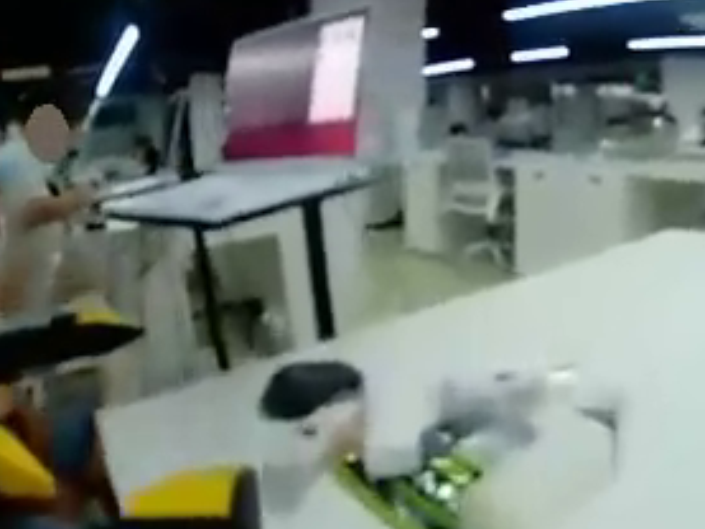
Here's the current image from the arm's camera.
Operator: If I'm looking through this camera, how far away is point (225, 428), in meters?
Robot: 0.473 m
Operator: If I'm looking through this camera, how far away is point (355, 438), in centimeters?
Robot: 41.4 cm
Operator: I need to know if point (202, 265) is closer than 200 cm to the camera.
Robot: yes
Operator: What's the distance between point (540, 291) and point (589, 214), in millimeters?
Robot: 2345 mm
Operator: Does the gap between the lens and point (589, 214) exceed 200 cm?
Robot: yes
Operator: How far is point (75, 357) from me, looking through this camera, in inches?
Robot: 13.5 in
